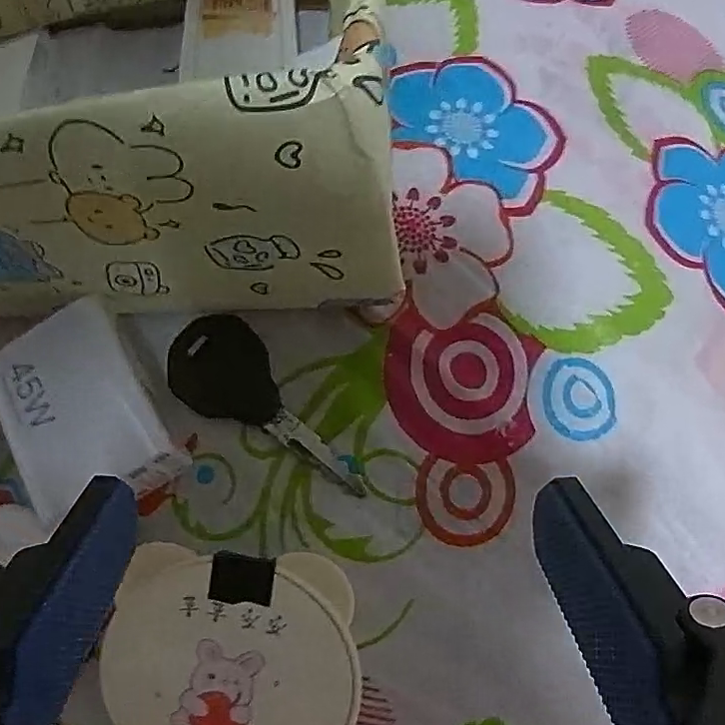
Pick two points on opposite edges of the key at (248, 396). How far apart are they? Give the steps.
True span ≈ 6.6 cm
Edge pixels: (183, 331), (333, 481)
Span in pixels = √((333 − 183)² + (481 − 331)²) = 212 px
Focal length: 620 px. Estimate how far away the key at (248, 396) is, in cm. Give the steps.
Depth = focal length × true span ÷ span in pixels = 620 × 6.6 ÷ 212 = 19.3 cm
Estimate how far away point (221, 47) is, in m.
0.205
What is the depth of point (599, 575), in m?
0.082
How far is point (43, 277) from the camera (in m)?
0.164
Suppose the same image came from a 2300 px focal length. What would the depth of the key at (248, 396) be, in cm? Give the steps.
Depth = focal length × true span ÷ span in pixels = 2300 × 6.6 ÷ 212 = 71.6 cm
